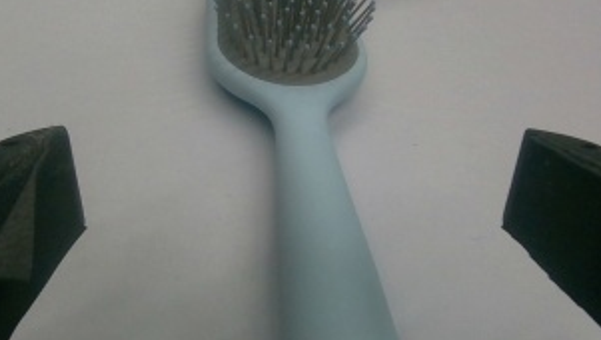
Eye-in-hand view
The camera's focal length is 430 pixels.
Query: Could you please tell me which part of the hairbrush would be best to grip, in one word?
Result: Handle
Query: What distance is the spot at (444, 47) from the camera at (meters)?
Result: 0.235 metres
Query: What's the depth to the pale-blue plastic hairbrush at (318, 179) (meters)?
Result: 0.146 metres
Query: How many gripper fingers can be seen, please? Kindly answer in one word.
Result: Two
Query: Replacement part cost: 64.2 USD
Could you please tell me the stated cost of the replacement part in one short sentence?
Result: The replacement part costs 64.2 USD.
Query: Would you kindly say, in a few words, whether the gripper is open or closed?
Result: It is open.
